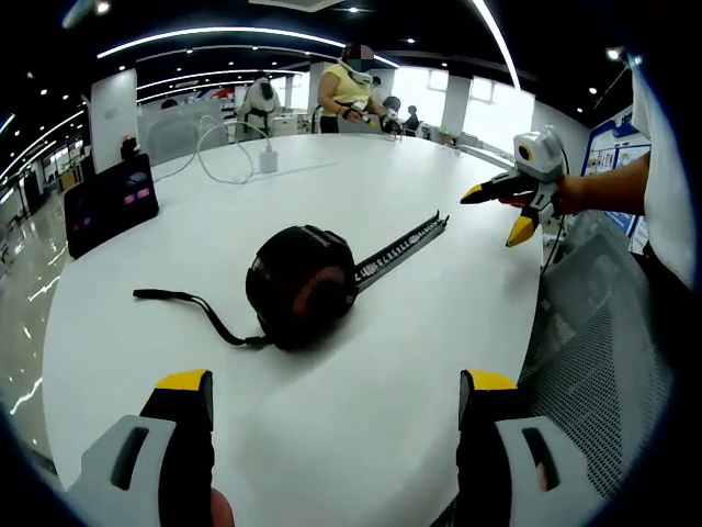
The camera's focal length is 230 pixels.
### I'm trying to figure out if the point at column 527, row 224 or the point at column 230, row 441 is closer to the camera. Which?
the point at column 230, row 441

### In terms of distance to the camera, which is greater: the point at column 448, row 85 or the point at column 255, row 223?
the point at column 448, row 85

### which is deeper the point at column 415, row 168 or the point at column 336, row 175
the point at column 415, row 168

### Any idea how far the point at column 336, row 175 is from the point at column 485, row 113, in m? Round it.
around 5.53 m

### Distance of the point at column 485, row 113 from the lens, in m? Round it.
around 3.68 m

